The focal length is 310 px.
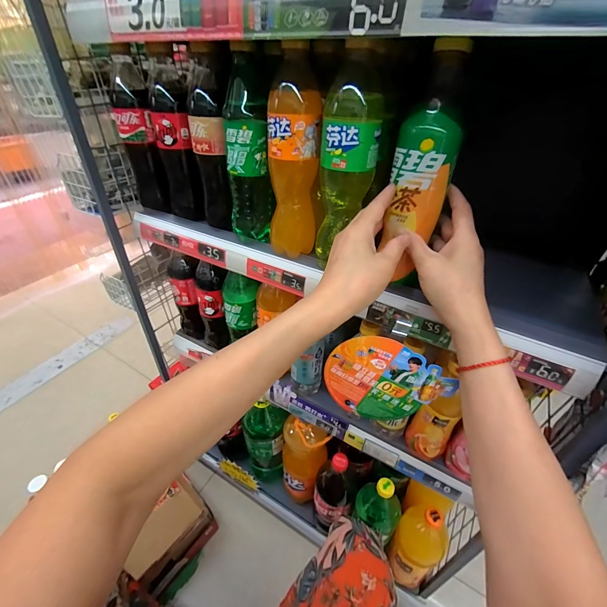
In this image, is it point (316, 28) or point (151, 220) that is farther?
point (151, 220)

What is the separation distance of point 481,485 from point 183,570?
853mm

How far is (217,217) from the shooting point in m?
0.495

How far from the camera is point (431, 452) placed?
1.649 ft

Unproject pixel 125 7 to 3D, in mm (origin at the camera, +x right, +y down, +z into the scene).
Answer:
(-202, -335, 353)

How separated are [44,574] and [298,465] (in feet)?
2.004

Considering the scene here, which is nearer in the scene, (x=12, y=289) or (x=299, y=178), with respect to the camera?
(x=299, y=178)

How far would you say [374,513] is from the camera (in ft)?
2.326

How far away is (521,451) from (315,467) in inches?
21.83

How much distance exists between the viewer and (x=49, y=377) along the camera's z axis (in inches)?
47.28

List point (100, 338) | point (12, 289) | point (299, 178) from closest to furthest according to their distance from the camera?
point (299, 178)
point (100, 338)
point (12, 289)

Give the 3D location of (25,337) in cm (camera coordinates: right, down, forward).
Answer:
(-123.1, 15.0, 138.0)

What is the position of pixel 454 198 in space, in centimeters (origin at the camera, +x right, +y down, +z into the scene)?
(15.8, -11.0, 32.7)

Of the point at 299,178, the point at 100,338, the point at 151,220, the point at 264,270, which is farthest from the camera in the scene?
the point at 100,338

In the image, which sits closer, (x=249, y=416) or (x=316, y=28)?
(x=316, y=28)

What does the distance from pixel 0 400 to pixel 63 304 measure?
0.512 m

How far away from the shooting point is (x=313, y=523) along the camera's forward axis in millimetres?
746

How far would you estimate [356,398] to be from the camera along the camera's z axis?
357mm

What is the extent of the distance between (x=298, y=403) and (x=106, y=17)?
0.629 meters

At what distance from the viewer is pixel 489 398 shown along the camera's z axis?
25.9cm

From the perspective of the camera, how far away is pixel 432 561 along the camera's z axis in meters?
0.571

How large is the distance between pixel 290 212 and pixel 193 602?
98.6 cm

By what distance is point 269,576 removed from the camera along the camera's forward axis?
2.655ft
